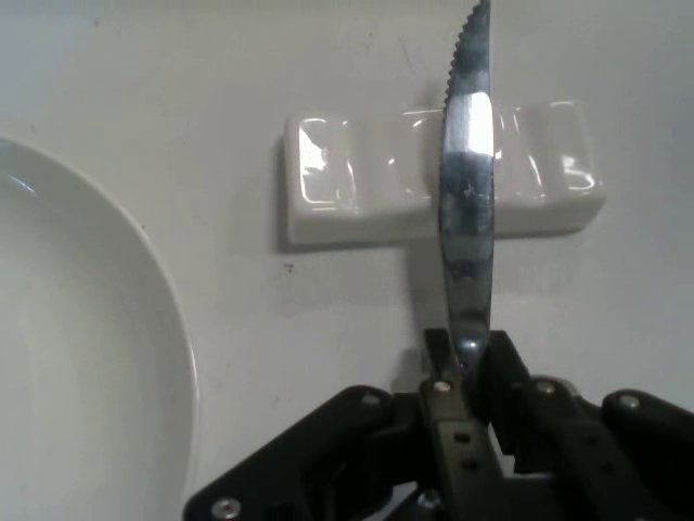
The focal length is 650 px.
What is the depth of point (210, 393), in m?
0.204
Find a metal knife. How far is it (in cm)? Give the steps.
Position in the image: (467, 216)
Edges: (438, 188), (493, 188)
Size in pixels = 493 - 438 = 55 px
True size ≈ 1.6 cm
Distance from the camera = focal length * true size / size in pixels = 650 * 1.6 / 55 = 18.9 cm
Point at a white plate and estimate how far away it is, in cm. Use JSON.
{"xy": [77, 369], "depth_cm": 20.0}
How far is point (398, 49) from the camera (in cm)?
24.9
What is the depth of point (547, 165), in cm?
21.4
